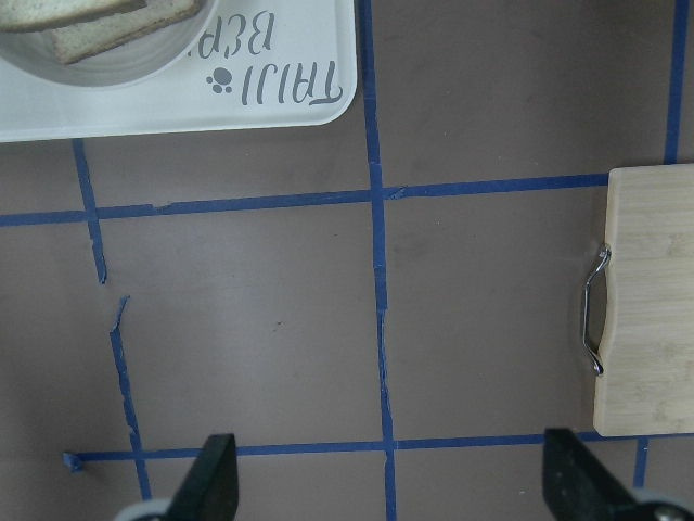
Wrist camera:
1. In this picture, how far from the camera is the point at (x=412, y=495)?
approximately 19.4 in
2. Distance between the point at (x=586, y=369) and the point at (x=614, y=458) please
approximately 3.9 in
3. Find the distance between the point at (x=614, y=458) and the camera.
approximately 18.6 in
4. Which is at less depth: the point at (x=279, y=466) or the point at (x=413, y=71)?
the point at (x=413, y=71)
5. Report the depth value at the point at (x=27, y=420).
approximately 19.0 in
